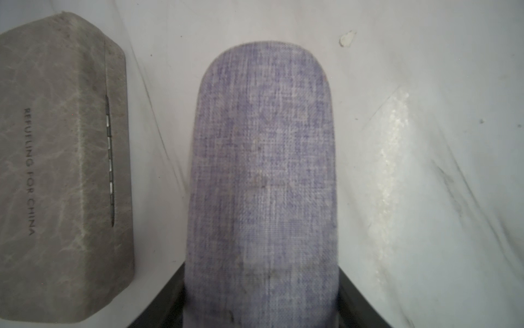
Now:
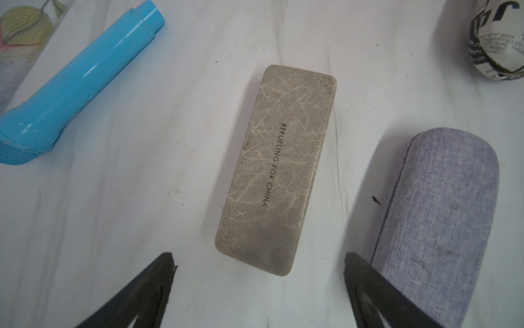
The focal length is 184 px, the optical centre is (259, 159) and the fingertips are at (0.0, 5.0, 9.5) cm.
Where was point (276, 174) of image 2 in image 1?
[35, 184]
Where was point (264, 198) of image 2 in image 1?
[30, 223]
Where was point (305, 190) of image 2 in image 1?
[72, 189]
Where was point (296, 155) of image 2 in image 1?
[50, 146]
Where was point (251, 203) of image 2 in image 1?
[17, 237]
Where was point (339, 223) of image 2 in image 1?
[180, 205]
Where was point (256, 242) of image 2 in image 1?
[35, 289]
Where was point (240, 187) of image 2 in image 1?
[1, 221]
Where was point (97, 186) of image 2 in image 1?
out of view
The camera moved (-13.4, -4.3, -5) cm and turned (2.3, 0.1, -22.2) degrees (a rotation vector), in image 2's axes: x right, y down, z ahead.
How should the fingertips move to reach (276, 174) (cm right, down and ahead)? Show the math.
Match in image 1: (35, 184)
Lens distortion: small
Corrected for the turn = (35, 184) rotated by (-2.3, -0.1, 22.2) degrees = (41, 105)
Shift in x = 41 - 276 = -235 px
Pixels from centre = 41 - 259 = -218 px
Depth = (focal length * move right - pixels from centre * move ahead) / shift = (184 * (-13.4) - (-218) * (-5)) / (-235) = (-2465.6 - 1090) / (-235) = -3555.6 / (-235) = 15.1 cm
Right of the camera = (x - centre x) * depth / focal length = (276 - 259) * 15.1 / 184 = 1.4 cm
Down from the camera = (y - centre y) * depth / focal length = (174 - 159) * 15.1 / 184 = 1.2 cm
From the fingertips = (right, down, depth) - fingertips = (1.4, 1.2, 15.1) - (0.0, 5.0, 9.5) = (1.4, -3.8, 5.6) cm
Between the fingers? no
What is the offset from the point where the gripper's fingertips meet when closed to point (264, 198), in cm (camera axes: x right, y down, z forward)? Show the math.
Match in image 1: (30, 223)
Lens distortion: small
Corrected for the turn = (30, 223) rotated by (-2.3, -0.1, 22.2) degrees = (19, 139)
Shift in x = 19 - 264 = -245 px
Pixels from centre = 19 - 259 = -240 px
Depth = (focal length * move right - pixels from centre * move ahead) / shift = (184 * (-13.4) - (-240) * (-5)) / (-245) = (-2465.6 - 1200) / (-245) = -3665.6 / (-245) = 15.0 cm
Right of the camera ~ 0.4 cm
Down from the camera ~ 2.9 cm
From the fingertips = (right, down, depth) - fingertips = (0.4, 2.9, 15.0) - (0.0, 5.0, 9.5) = (0.4, -2.1, 5.5) cm
Between the fingers? no
